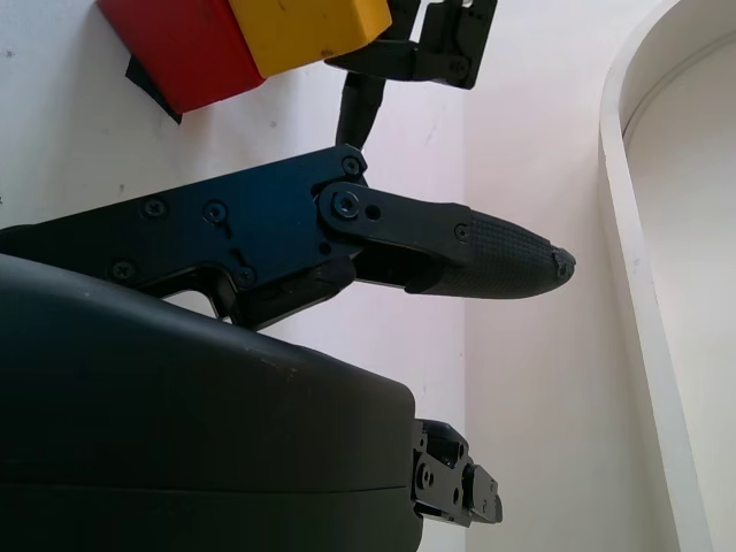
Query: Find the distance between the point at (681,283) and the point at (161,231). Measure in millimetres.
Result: Looks like 819 millimetres.
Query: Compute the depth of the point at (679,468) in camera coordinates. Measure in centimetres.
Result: 46.7 centimetres from the camera.
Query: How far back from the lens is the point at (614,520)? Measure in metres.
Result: 0.571 metres from the camera.
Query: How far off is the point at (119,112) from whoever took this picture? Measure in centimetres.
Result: Estimated at 17.1 centimetres.
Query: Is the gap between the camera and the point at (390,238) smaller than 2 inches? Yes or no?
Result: No.
